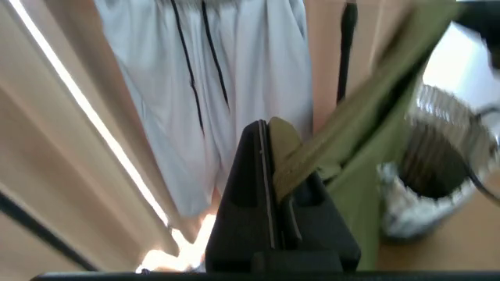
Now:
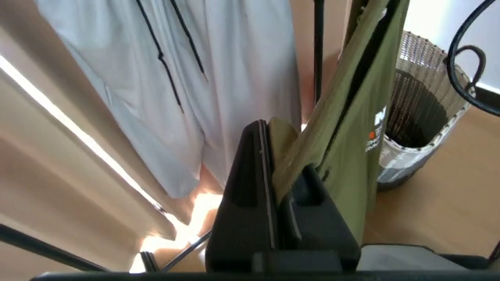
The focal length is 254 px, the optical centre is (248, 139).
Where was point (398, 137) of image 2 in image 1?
[418, 190]
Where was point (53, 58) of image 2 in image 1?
[103, 72]
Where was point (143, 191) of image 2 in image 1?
[156, 205]
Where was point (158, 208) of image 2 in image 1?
[166, 223]
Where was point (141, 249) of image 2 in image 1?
[143, 261]
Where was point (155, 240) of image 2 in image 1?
[158, 253]
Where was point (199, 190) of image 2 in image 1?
[208, 212]
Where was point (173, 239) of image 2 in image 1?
[176, 255]
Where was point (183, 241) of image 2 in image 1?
[185, 261]
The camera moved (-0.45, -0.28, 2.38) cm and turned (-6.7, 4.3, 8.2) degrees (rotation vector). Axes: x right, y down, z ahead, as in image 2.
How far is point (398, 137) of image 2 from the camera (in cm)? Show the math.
Same point in image 1: (418, 190)
Lens distortion: small
Corrected for the turn = (418, 190) rotated by (6.7, -4.3, -8.2) degrees = (393, 136)
Shift in x = 393 − 398 = -5 px, too small to triangulate
Estimated depth ≈ 103.7 cm
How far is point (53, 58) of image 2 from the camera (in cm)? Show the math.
Same point in image 1: (103, 72)
Lens distortion: small
Corrected for the turn = (103, 72) rotated by (6.7, -4.3, -8.2) degrees = (60, 60)
Shift in x = 60 − 53 = 7 px, too small to triangulate
Estimated depth ≈ 44.3 cm
